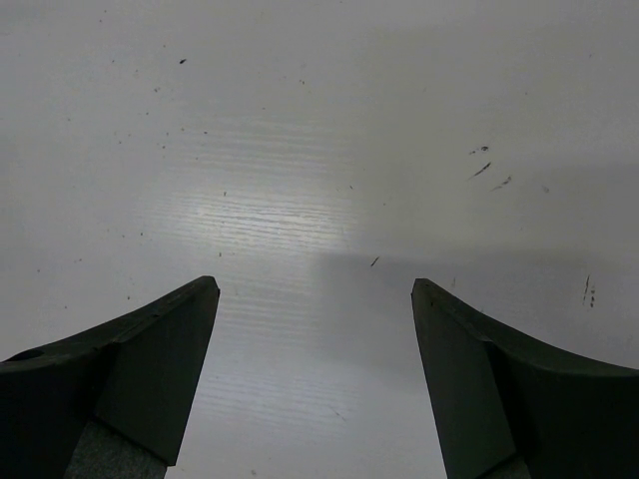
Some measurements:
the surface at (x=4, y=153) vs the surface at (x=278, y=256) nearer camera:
the surface at (x=278, y=256)
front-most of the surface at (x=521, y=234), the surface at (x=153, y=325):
the surface at (x=153, y=325)
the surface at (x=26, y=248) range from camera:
11.1 inches
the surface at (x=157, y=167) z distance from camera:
10.2 inches
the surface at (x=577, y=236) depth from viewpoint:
8.3 inches
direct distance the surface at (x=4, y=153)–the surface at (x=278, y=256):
8.7 inches
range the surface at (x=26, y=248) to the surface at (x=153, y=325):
10.0 inches
